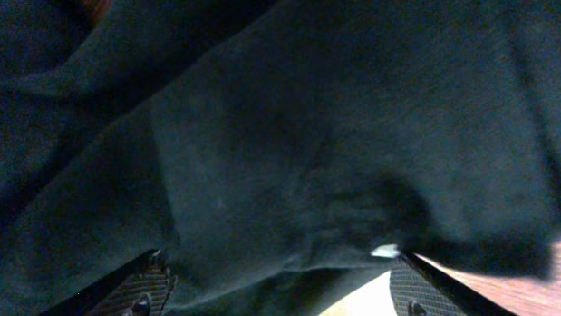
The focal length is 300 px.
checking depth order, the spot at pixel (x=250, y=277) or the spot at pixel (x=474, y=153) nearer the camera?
The spot at pixel (x=474, y=153)

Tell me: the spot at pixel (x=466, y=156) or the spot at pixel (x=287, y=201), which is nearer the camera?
The spot at pixel (x=466, y=156)

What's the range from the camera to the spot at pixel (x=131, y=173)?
Roughly 117 millimetres

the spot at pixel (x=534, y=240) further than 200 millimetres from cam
No

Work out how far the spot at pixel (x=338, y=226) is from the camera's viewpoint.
Roughly 99 millimetres

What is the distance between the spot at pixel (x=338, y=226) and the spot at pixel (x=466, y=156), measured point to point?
Roughly 43 millimetres

